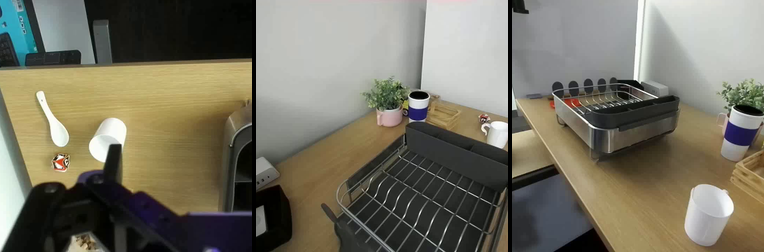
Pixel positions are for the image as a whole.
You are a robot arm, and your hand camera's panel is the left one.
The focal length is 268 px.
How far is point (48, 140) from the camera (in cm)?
67.1
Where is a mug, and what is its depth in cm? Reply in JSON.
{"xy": [115, 129], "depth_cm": 58.6}
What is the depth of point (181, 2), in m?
1.24
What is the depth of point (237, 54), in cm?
133.9
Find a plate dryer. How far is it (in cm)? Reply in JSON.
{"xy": [247, 113], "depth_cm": 50.6}
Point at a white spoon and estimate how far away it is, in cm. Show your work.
Location: (53, 121)
Edges: (37, 91), (65, 146)
Size in pixels = √((65 - 37)² + (146 - 91)²) = 62 px
Physical size ≈ 14.7 cm
Depth = focal length × physical size / size in pixels = 268 × 14.7 / 62 = 63.5 cm
